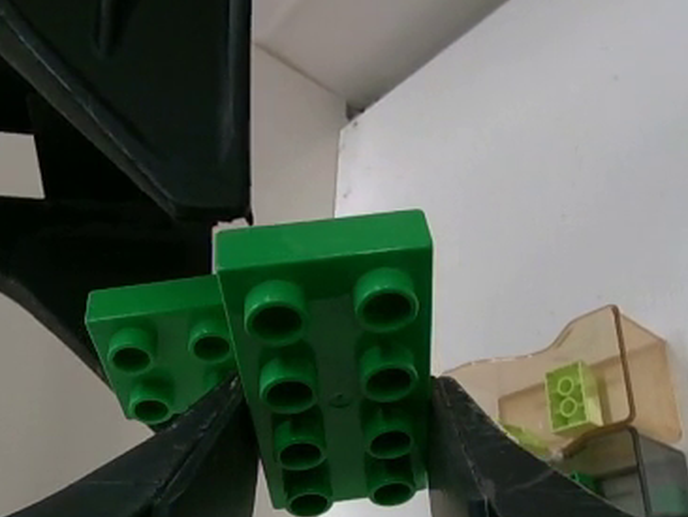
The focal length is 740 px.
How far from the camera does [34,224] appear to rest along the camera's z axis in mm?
214

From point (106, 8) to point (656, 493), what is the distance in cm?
40.0

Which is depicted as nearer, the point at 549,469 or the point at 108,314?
the point at 549,469

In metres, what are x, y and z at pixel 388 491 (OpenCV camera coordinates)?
(0.009, 0.047, 0.144)

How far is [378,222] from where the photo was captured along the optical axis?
0.110m

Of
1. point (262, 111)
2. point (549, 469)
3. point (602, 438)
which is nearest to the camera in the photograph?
point (549, 469)

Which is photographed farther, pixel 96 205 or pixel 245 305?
pixel 96 205

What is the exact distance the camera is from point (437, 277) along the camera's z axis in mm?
718

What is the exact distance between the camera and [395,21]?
88.6cm

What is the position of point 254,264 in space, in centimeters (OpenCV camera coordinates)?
(-1.3, 0.1, 10.5)

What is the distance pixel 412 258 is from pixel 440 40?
2.772 feet

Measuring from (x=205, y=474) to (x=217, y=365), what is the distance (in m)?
0.053

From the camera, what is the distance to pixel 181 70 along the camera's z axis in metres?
0.125

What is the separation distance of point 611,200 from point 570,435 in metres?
0.192

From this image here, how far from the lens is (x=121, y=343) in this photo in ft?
0.474

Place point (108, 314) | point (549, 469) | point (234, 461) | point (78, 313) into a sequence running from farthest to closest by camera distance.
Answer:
point (78, 313)
point (108, 314)
point (234, 461)
point (549, 469)

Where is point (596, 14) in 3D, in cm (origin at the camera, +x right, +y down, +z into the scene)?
(22.9, -22.0, 67.1)

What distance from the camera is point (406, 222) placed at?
4.32 inches

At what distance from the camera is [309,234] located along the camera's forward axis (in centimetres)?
10.9

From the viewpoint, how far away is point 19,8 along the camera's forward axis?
0.125m

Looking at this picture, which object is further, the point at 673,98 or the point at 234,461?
the point at 673,98

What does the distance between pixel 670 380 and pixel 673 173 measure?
0.159 m
